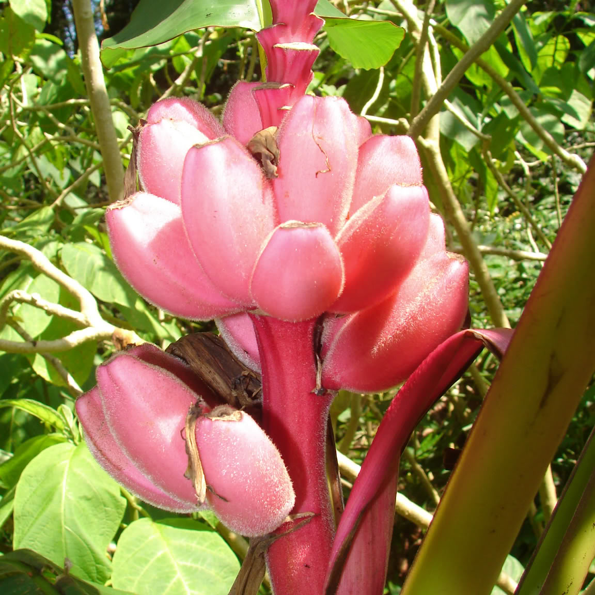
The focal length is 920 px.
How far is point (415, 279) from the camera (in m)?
0.344
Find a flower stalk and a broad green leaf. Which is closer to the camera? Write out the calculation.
Flower stalk: pixel (296, 450), depth ≈ 33.8 cm
Broad green leaf: pixel (68, 509), depth ≈ 55.1 cm
Comparison: 33.8 < 55.1
Answer: flower stalk
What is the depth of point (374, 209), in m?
0.322
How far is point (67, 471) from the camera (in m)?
0.572
